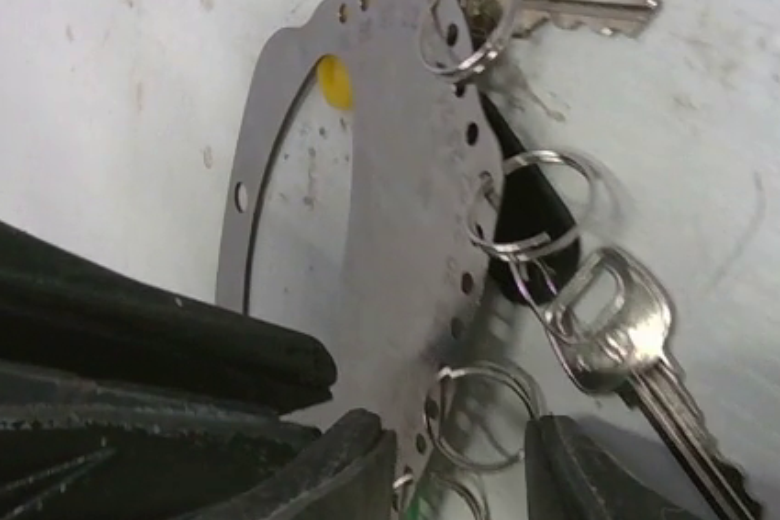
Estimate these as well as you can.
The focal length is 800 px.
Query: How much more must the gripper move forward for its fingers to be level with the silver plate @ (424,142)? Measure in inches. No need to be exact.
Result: ~2 inches.
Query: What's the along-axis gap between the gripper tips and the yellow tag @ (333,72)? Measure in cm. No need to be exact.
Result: ~9 centimetres.
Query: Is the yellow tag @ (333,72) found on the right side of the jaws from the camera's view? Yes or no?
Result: No.
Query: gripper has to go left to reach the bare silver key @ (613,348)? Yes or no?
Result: No.
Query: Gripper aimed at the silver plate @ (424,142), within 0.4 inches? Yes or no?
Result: No.
